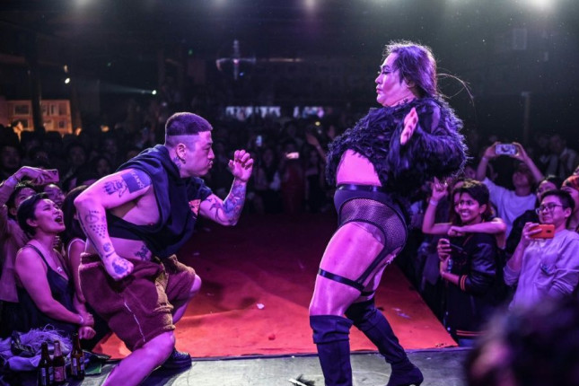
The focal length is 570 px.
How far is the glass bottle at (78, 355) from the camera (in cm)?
328.5
